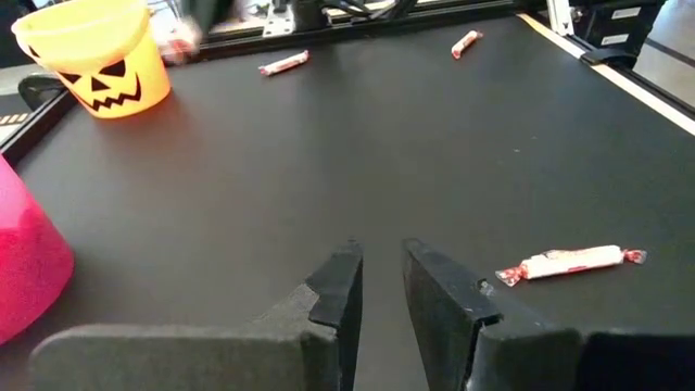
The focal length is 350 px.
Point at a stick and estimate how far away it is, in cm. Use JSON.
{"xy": [570, 261], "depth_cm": 23.2}
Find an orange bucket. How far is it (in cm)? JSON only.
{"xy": [96, 57], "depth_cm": 40.5}
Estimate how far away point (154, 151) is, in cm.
39.9
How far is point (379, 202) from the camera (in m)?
0.303
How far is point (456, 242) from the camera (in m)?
0.265
